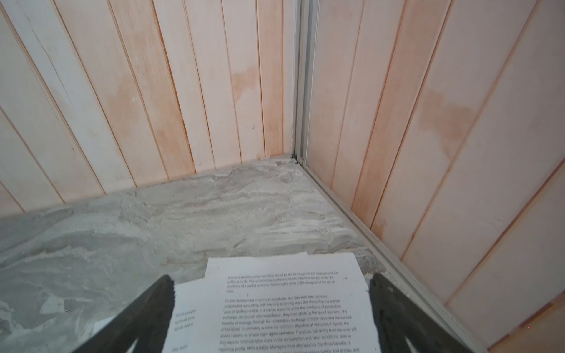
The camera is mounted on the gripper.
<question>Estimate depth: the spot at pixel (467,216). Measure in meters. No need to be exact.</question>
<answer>0.23 meters.</answer>
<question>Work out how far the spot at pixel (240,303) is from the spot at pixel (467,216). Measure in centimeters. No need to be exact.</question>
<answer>28 centimeters.</answer>
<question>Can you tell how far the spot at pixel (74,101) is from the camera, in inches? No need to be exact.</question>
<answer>14 inches.</answer>
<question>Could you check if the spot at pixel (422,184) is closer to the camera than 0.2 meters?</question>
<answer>No.</answer>
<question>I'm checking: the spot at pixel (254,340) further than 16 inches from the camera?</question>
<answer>No.</answer>
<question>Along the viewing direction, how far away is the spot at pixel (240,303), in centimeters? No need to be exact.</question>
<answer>24 centimeters.</answer>
